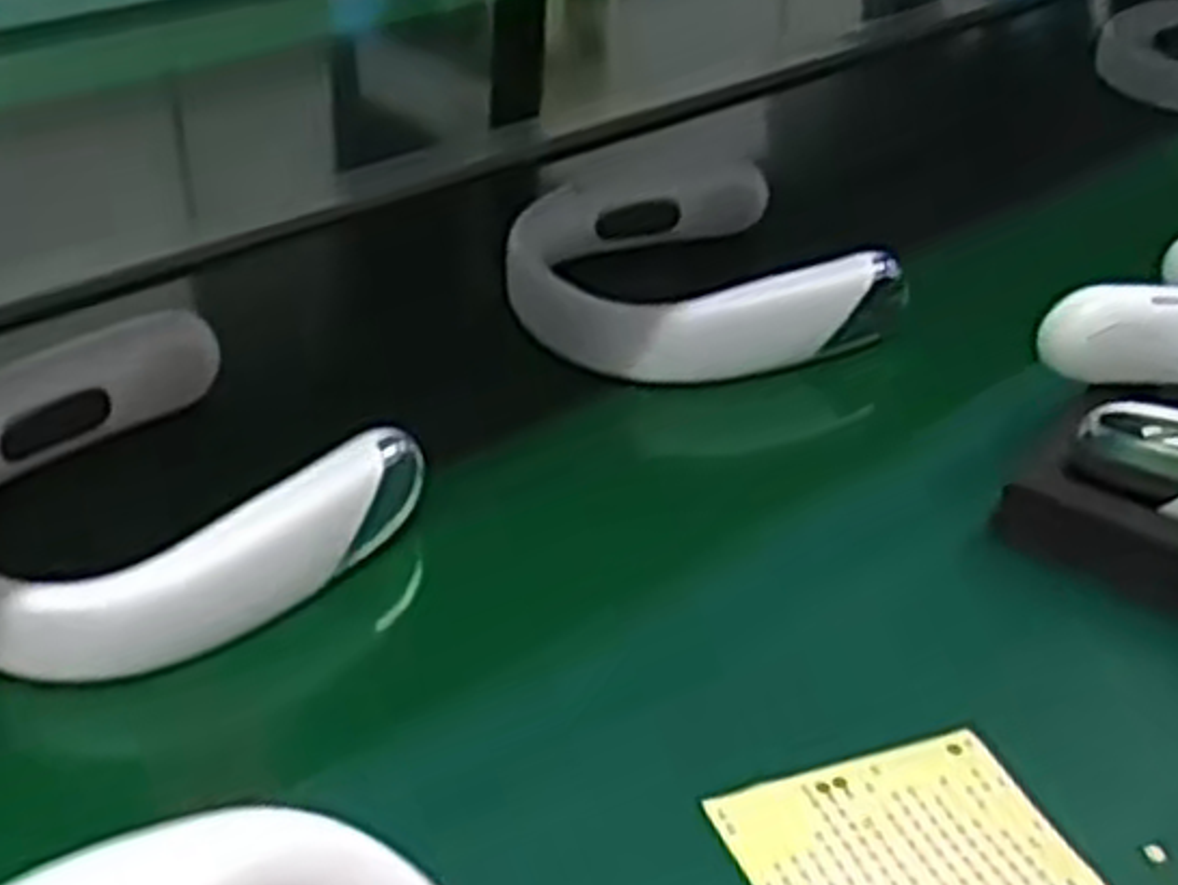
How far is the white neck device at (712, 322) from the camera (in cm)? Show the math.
Edges: (506, 302), (902, 272)
Physical size ≈ 23.0 cm
Apparent size = √((902 − 506)² + (302 − 272)²) = 397 px
Focal length ≈ 1500 px
Distance = focal length × physical size / apparent size = 1500 × 23.0 / 397 = 86.9 cm
